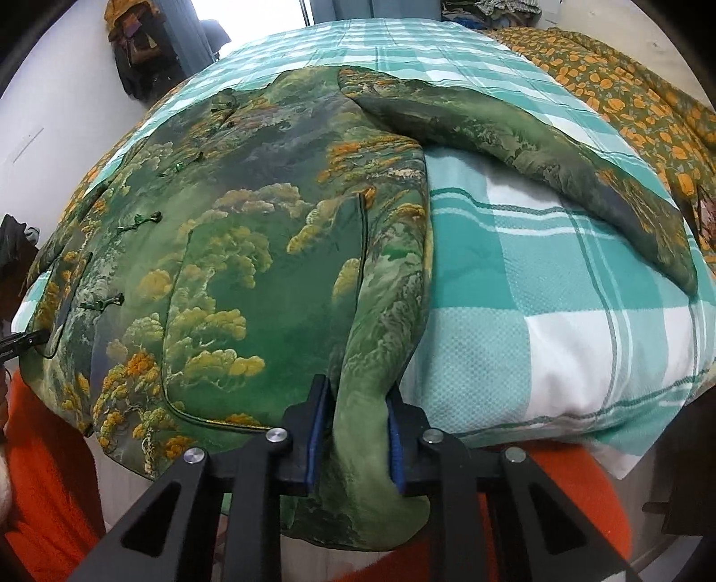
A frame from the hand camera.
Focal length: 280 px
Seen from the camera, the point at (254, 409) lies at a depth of 4.7 in.
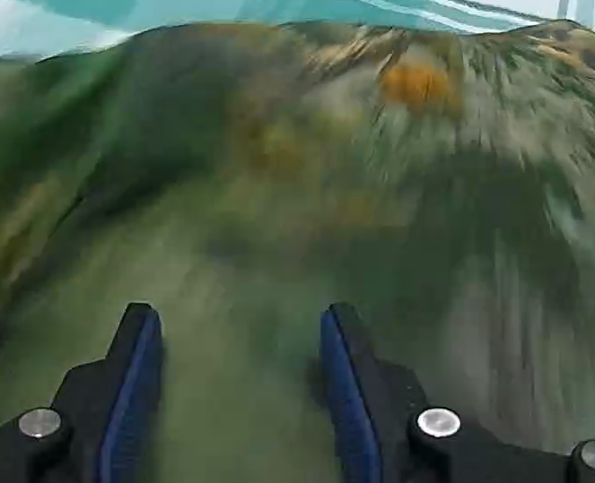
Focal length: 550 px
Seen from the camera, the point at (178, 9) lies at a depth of 12.4 in.
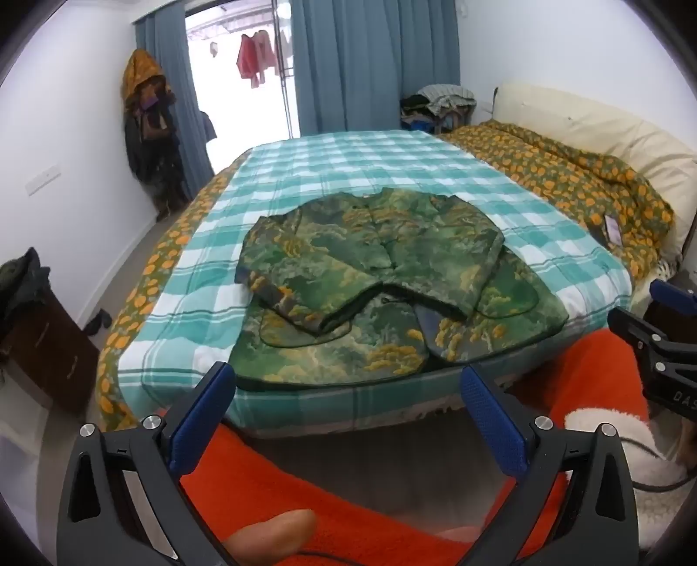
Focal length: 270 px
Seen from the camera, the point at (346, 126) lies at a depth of 87.6 in.
